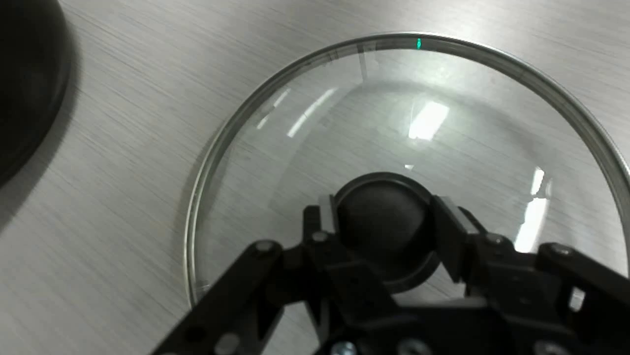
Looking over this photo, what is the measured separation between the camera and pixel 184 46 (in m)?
0.298

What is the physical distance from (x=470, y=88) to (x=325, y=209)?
14.3 centimetres

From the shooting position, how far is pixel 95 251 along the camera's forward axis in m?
0.268

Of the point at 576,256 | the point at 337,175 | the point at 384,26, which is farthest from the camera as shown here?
the point at 384,26

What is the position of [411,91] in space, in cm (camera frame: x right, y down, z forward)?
(6.3, -5.7, 23.9)

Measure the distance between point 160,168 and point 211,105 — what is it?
6.2 cm

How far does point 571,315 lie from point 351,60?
0.192 meters

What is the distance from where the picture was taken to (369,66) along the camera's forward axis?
24.7 cm

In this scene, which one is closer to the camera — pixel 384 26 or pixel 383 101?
pixel 383 101

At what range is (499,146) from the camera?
0.221 metres

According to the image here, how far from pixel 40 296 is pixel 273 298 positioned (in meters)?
0.251

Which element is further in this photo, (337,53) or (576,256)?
(337,53)

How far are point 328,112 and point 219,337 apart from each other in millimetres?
184

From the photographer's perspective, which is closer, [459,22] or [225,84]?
[459,22]

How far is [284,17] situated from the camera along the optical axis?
28.4cm

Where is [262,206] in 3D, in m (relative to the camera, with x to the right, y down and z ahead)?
(-0.036, 0.018, 0.242)

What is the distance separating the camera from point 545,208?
0.207 m

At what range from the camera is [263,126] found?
0.826 ft

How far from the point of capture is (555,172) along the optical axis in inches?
8.28

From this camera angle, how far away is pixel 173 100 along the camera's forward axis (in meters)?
0.286

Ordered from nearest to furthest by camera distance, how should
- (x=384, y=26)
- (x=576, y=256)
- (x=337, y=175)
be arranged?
(x=576, y=256)
(x=337, y=175)
(x=384, y=26)

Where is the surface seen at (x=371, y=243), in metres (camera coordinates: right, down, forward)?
(0.025, 0.029, 0.162)

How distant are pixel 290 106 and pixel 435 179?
0.355 feet
